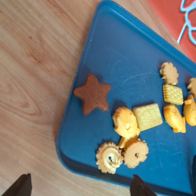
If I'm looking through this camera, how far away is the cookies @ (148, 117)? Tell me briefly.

The cookies @ (148, 117) sits about 207 mm away.

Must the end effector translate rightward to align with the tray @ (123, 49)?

yes

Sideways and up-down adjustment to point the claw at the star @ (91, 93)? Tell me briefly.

Move 14 mm right and 30 mm up to align with the star @ (91, 93).

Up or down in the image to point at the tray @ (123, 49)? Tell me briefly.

Up from the camera's view.

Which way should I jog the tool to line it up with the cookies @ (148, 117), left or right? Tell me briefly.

The cookies @ (148, 117)? right.

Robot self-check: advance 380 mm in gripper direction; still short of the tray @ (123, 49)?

no

